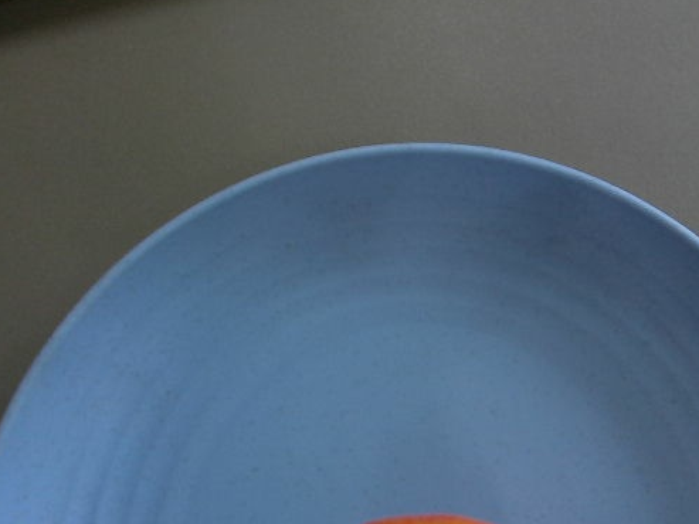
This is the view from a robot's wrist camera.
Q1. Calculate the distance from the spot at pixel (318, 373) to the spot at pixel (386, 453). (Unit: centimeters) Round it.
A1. approx. 3 cm

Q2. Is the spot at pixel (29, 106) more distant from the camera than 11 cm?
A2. yes

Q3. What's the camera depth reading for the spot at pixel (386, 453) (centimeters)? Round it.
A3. approx. 19 cm

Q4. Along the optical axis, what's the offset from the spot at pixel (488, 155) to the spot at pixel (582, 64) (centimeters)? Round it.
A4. approx. 4 cm

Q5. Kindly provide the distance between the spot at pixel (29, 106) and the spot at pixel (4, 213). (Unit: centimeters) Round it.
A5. approx. 4 cm

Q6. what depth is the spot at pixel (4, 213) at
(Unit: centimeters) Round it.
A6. approx. 21 cm

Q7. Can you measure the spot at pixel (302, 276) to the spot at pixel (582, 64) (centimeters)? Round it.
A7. approx. 12 cm

